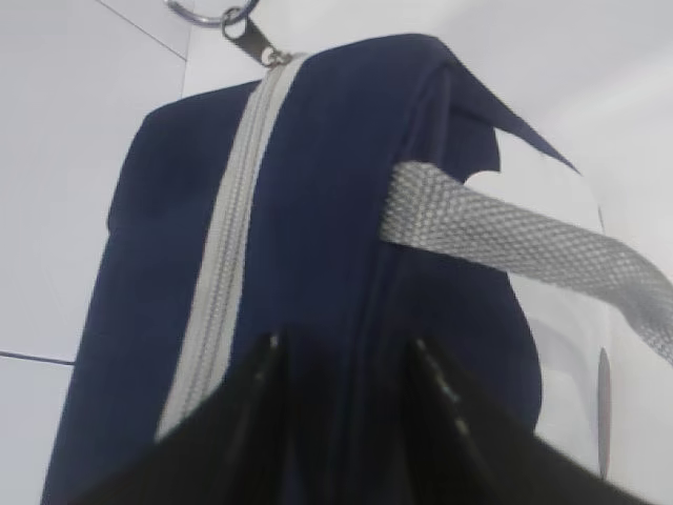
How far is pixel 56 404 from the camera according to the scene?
399 mm

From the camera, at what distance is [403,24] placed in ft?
1.35

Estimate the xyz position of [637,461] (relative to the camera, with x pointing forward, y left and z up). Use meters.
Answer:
(0.226, -0.130, -0.098)

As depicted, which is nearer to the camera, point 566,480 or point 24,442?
point 566,480

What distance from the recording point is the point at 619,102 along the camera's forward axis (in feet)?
0.94

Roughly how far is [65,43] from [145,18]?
0.12m

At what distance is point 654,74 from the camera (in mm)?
279

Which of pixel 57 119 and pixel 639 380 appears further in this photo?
pixel 57 119

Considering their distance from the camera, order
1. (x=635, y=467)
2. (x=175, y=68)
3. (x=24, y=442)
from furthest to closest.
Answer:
(x=175, y=68) > (x=24, y=442) > (x=635, y=467)

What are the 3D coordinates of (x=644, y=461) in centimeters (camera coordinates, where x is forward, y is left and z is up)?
(22.5, -13.3, -9.7)

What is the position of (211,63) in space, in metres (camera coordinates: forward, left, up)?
(0.588, 0.141, 0.195)

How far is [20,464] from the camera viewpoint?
1.207 feet

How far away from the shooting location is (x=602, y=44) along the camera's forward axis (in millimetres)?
303

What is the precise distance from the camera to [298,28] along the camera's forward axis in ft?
1.65

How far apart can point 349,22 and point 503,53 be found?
163 millimetres

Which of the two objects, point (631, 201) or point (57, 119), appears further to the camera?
point (57, 119)

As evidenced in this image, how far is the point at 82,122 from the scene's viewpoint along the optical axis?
502mm

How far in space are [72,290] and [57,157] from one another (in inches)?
4.92

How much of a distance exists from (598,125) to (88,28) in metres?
0.51

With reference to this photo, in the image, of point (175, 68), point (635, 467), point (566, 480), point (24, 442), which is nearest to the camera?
point (566, 480)

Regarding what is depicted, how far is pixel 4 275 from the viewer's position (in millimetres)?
404

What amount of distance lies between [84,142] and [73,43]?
114mm
